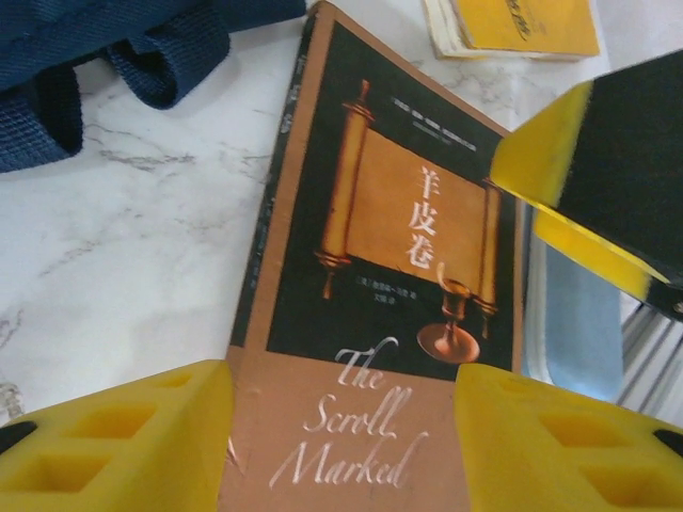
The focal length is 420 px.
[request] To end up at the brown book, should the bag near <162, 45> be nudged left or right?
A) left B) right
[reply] B
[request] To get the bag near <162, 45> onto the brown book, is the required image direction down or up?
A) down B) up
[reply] A
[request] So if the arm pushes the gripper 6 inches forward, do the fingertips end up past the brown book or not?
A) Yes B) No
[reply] A
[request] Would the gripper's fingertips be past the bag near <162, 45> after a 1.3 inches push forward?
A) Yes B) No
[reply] B
